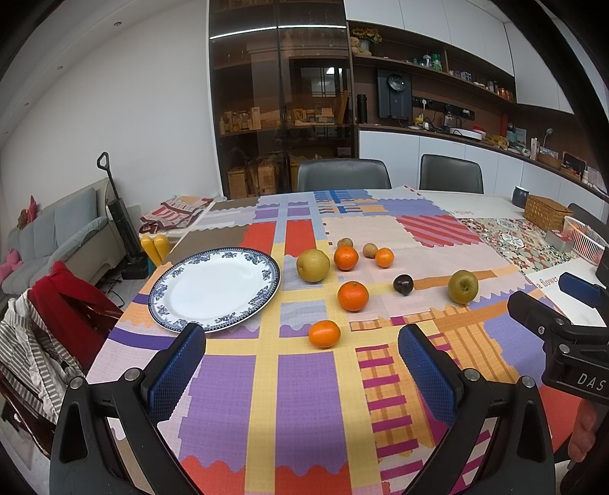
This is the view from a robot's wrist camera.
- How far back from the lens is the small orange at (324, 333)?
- 23.8 cm
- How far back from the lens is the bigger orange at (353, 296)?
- 28.0 cm
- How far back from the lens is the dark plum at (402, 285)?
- 30.3 cm
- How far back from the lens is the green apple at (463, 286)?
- 26.5 cm
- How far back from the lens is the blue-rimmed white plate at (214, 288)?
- 34.3 cm
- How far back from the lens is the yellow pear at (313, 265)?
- 32.9 cm
